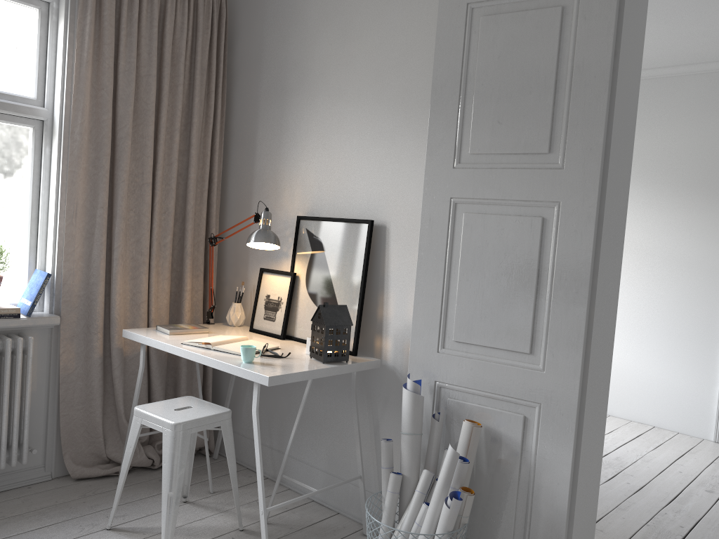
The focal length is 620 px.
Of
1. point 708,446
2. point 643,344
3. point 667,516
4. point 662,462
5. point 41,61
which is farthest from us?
point 643,344

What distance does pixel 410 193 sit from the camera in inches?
107

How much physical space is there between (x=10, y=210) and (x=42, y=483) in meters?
1.32

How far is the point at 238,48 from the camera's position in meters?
3.53

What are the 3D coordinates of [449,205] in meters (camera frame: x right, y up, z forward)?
(0.35, 0.24, 2.40)

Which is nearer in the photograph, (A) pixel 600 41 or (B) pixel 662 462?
(A) pixel 600 41

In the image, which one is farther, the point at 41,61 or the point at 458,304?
the point at 41,61

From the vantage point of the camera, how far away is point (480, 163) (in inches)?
92.1

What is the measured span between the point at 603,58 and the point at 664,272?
3.24 metres

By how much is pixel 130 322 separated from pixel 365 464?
4.57 ft

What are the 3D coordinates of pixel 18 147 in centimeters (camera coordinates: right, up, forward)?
(-162, 57, 296)

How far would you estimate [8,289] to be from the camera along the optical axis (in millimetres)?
2985

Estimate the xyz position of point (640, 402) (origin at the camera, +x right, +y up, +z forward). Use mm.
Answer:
(2236, -1075, 4952)

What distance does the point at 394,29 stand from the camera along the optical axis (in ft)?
9.10

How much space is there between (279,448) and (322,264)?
103 cm

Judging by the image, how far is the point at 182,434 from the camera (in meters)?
2.46

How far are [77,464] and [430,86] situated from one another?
8.11 ft

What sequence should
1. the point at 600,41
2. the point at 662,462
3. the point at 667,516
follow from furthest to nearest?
the point at 662,462, the point at 667,516, the point at 600,41

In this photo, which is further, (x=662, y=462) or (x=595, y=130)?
(x=662, y=462)

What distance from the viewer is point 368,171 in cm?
287

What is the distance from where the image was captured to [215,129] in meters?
3.48

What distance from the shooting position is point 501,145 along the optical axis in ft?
7.52

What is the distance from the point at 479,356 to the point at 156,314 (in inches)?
70.3
